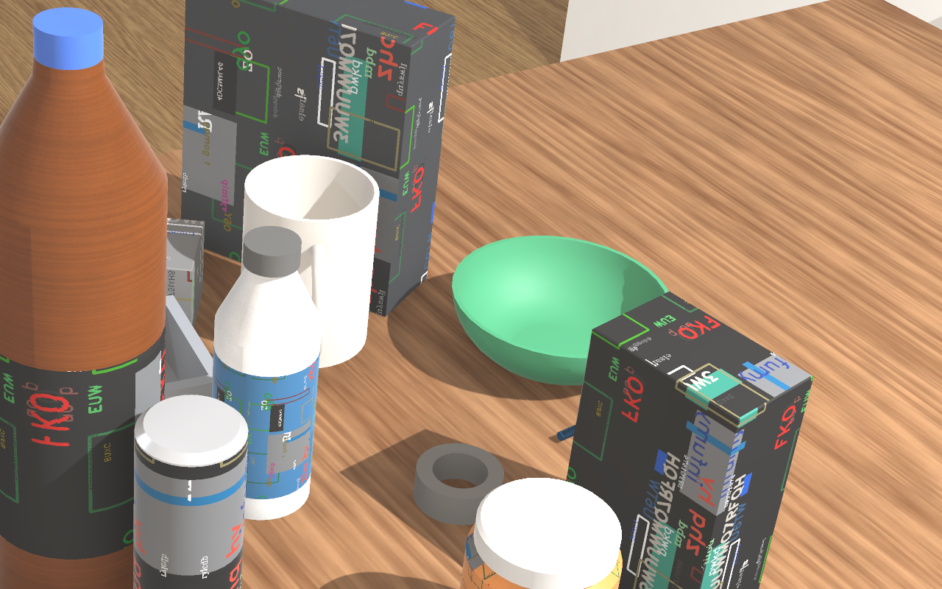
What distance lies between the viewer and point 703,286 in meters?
1.241

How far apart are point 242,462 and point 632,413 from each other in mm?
207

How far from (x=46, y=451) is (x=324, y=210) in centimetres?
33.6

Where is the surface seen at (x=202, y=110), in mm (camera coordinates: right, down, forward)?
(-176, -120, 1157)

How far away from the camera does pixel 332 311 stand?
1.090m

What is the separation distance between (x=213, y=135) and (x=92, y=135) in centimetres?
38.5

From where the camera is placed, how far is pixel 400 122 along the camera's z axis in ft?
3.573

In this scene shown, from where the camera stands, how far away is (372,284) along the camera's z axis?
1.158 m

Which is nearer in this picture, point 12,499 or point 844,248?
point 12,499

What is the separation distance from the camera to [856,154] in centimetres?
143.8

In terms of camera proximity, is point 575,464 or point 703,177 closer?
point 575,464

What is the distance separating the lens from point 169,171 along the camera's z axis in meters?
1.297

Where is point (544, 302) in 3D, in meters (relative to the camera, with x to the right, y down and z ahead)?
(0.049, 0.006, 1.184)

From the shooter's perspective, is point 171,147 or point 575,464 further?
point 171,147

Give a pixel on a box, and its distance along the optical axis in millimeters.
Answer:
[320,105], 1111 millimeters

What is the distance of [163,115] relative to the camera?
9.697ft

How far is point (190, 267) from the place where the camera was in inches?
42.90

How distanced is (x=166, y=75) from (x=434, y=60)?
2.060m
